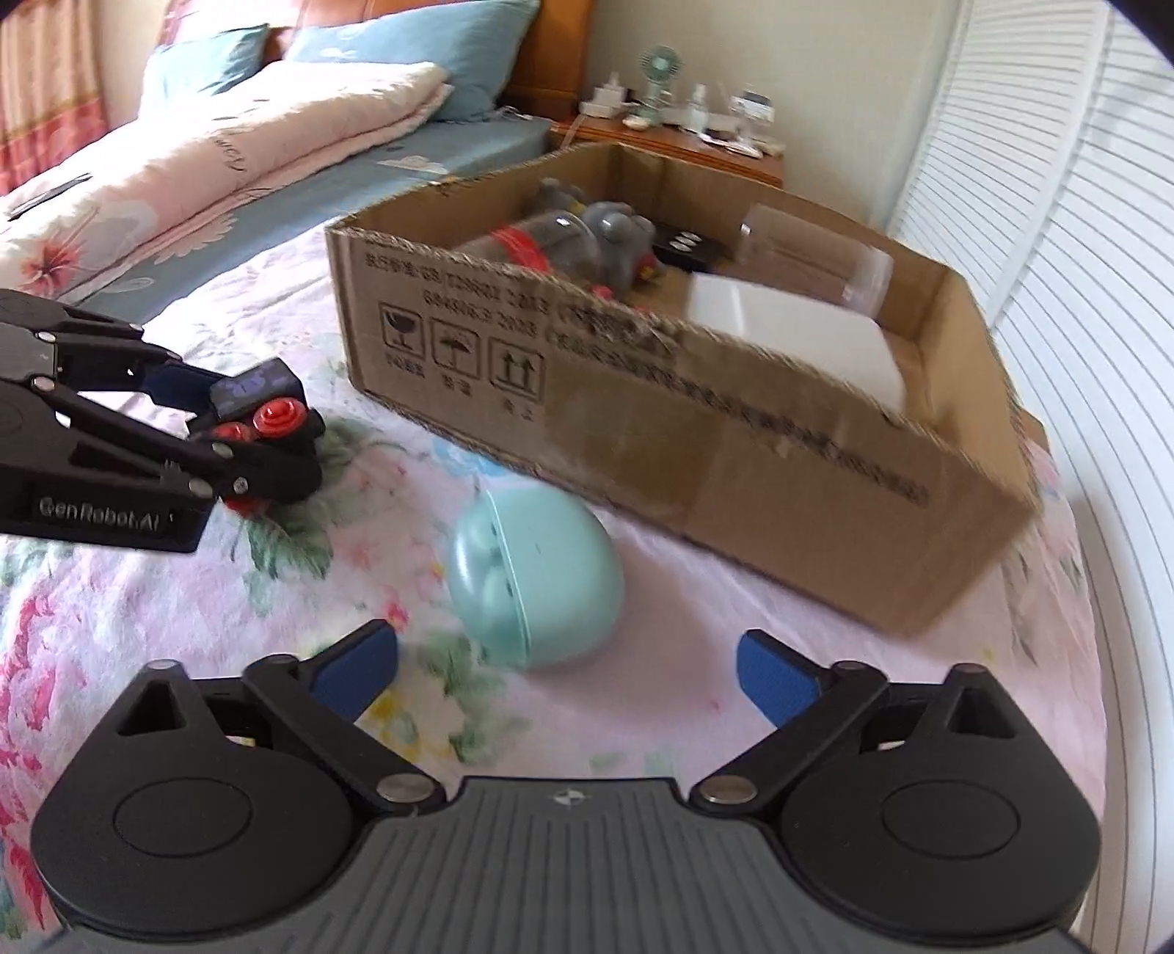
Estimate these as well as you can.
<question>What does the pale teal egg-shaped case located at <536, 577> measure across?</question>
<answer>~5.0 centimetres</answer>
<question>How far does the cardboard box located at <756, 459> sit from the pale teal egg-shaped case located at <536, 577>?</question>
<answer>~7.0 centimetres</answer>
